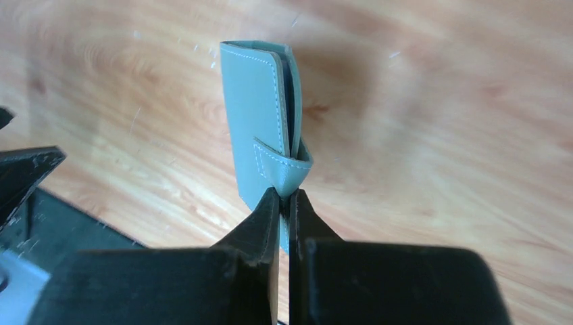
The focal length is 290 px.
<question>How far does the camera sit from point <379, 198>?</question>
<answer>About 21.5 centimetres</answer>
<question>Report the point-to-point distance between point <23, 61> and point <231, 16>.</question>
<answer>About 21.5 centimetres</answer>
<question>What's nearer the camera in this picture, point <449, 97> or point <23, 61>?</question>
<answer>Point <449, 97></answer>
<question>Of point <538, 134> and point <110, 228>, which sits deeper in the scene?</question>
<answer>Point <110, 228></answer>
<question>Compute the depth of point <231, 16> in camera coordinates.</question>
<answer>About 20.1 centimetres</answer>
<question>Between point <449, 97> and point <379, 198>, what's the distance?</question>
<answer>About 8.3 centimetres</answer>
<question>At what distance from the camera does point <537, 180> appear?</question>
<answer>About 18.2 centimetres</answer>
